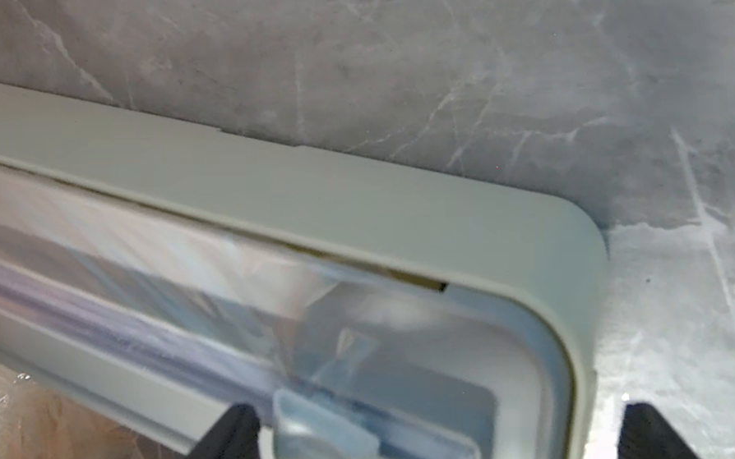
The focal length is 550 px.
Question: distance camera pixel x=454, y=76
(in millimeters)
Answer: 144 millimeters from the camera.

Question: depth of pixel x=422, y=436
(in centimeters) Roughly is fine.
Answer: Somewhere near 10 centimeters.

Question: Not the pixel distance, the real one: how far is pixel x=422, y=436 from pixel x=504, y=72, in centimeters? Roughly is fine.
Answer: About 8 centimeters apart.

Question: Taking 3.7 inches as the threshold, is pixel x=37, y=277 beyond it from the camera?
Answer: yes

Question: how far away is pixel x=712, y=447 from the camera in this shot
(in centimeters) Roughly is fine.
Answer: It's about 14 centimeters away.

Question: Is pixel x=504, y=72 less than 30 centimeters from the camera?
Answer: yes

